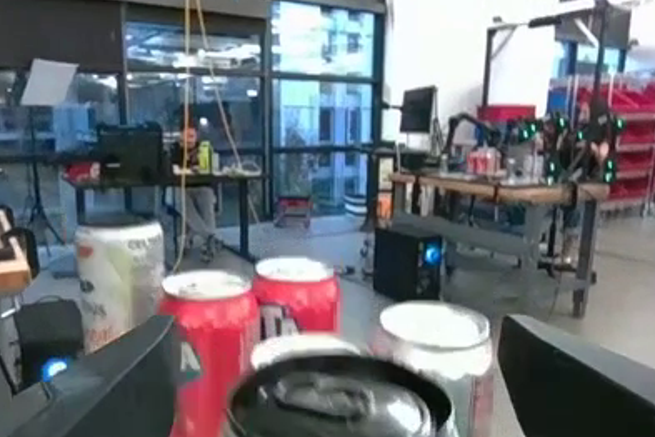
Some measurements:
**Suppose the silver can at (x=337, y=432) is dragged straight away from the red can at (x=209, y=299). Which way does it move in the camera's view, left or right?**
right

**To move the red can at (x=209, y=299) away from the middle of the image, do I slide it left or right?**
left

